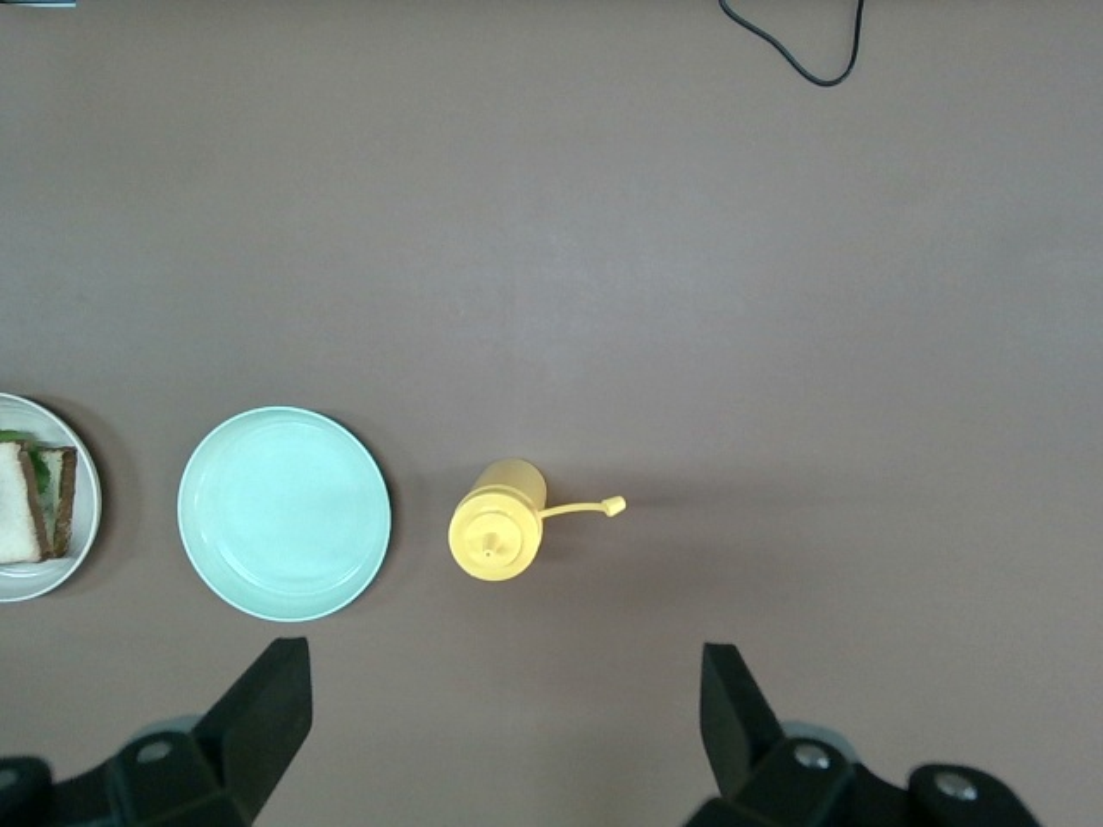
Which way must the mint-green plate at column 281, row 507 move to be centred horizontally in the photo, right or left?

right

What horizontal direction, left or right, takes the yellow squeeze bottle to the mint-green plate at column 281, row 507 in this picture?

left

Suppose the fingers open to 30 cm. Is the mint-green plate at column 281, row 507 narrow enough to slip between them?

yes

